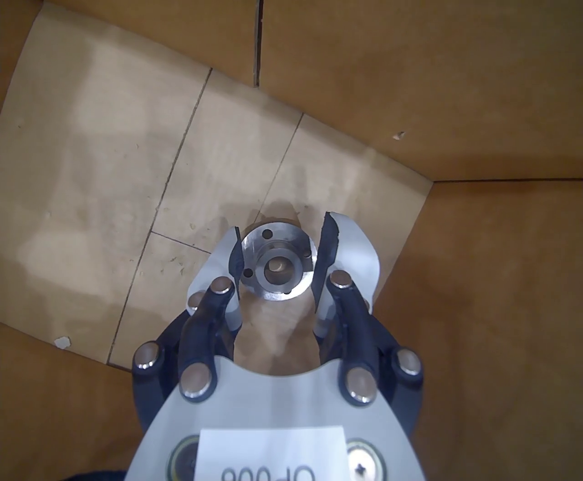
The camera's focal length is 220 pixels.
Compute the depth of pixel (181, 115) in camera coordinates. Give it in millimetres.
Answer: 134
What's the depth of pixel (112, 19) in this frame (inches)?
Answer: 4.5
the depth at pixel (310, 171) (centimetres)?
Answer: 14.8
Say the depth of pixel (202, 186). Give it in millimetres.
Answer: 143
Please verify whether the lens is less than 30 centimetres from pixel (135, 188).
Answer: yes
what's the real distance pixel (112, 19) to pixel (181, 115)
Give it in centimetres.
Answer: 6.5
